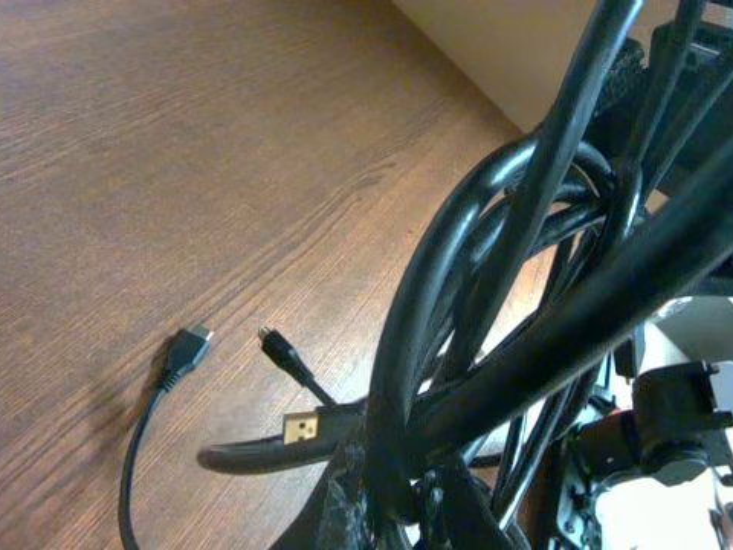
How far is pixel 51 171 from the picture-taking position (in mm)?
377

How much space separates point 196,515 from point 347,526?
0.29 m

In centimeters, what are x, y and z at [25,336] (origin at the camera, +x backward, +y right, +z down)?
(-31.4, -20.5, 3.7)

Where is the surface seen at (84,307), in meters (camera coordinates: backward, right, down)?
(-0.340, -0.184, 0.022)

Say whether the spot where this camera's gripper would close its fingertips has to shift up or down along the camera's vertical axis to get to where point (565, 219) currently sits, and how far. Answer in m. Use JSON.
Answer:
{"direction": "up", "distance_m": 0.048}

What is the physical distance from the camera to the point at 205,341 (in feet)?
1.19

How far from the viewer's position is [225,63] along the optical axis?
53.9cm

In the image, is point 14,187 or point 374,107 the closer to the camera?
point 14,187

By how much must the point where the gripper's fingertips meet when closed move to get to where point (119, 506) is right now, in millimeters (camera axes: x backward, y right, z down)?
(-197, -147, 98)

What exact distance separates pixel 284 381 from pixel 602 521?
33.0 centimetres

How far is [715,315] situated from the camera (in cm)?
236.5

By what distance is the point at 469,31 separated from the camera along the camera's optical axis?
83.2cm

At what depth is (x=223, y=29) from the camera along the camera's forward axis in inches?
22.32

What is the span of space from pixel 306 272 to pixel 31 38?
0.29m

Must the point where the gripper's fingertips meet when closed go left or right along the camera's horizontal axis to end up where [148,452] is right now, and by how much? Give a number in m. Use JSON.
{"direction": "left", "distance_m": 0.140}

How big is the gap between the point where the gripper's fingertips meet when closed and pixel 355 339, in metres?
0.35

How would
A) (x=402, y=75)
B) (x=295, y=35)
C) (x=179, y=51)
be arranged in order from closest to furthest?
(x=179, y=51), (x=295, y=35), (x=402, y=75)

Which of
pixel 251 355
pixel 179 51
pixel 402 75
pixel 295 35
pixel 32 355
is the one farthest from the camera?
pixel 402 75

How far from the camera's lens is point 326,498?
66 mm

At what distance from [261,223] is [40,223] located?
0.535 feet

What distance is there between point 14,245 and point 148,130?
0.503 feet

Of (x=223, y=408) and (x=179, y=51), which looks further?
(x=179, y=51)

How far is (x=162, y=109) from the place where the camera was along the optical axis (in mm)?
461

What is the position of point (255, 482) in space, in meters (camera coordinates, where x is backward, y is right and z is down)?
(-0.339, -0.074, 0.139)

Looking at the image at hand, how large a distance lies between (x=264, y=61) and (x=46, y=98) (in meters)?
0.24

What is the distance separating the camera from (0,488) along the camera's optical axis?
27.3 centimetres
